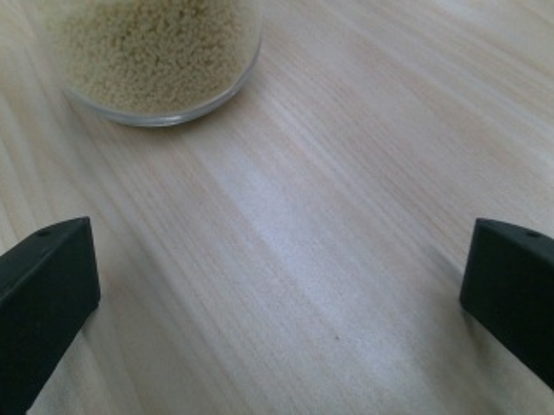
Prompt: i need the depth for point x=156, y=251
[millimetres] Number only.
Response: 96

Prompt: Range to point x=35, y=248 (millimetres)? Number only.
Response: 62

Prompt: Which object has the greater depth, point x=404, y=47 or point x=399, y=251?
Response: point x=404, y=47

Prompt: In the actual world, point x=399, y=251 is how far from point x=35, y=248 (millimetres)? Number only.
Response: 84

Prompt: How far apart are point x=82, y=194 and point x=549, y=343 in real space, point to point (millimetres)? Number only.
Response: 110

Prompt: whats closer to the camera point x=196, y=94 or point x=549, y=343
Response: point x=549, y=343

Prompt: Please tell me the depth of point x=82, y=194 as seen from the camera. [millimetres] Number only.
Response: 101

